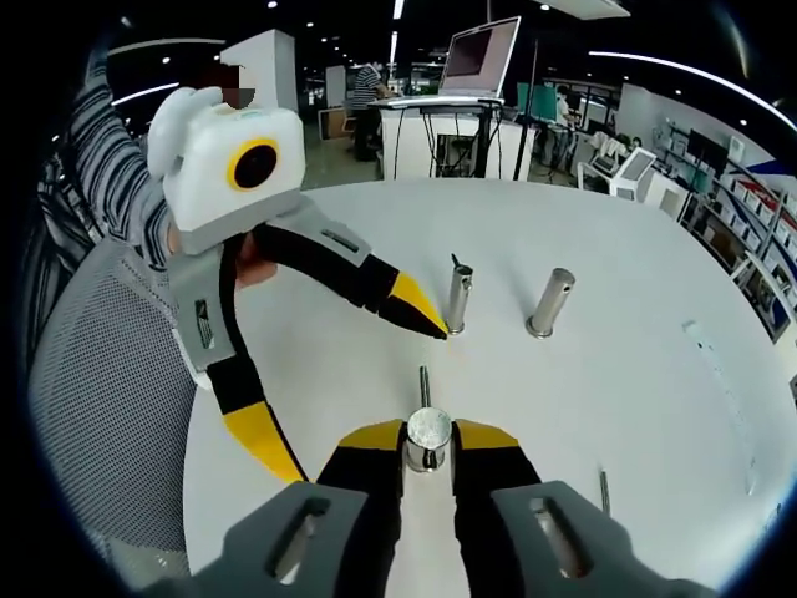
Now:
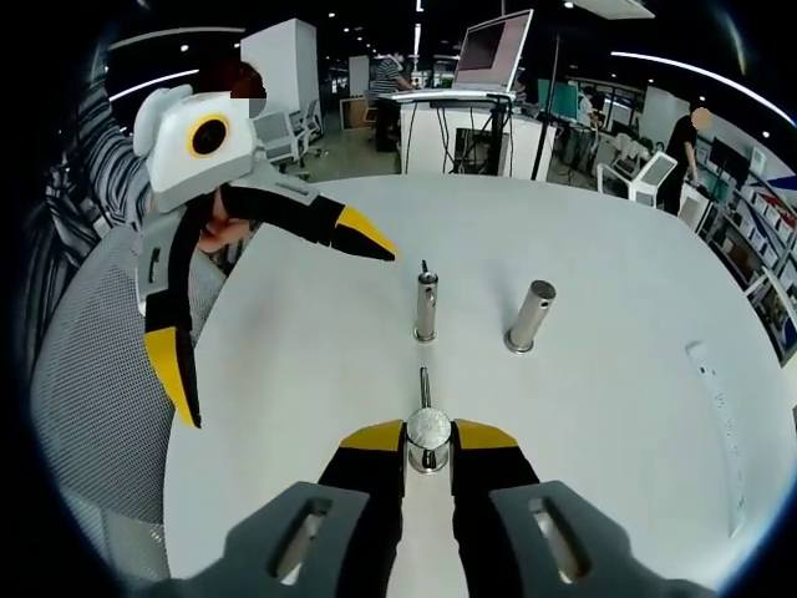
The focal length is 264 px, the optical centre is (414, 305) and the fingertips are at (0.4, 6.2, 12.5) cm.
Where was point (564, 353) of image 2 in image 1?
[580, 336]
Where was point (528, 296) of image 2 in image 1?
[550, 282]
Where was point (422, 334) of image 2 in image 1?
[451, 326]
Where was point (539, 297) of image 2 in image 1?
[562, 281]
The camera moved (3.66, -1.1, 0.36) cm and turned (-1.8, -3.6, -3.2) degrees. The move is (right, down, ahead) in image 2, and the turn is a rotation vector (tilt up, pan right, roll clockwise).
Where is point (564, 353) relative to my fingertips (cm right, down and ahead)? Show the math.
Match in image 1: (580, 336)
Lens distortion: too large to triangulate
Estimated depth ≈ 20.5 cm
Right of the camera ≈ 13.3 cm
Down from the camera ≈ 4.3 cm
Offset = (right, down, depth) - fingertips = (13.3, 4.3, 20.5) - (0.4, 6.2, 12.5) = (12.9, -1.9, 8.0) cm
Is that point where the fingertips would close? no
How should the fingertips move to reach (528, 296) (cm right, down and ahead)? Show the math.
Match in image 1: (550, 282)
Lens distortion: too large to triangulate
Estimated depth ≈ 17.3 cm
Right of the camera ≈ 8.0 cm
Down from the camera ≈ -0.6 cm
Offset = (right, down, depth) - fingertips = (8.0, -0.6, 17.3) - (0.4, 6.2, 12.5) = (7.6, -6.8, 4.8) cm
Is that point where the fingertips would close? no
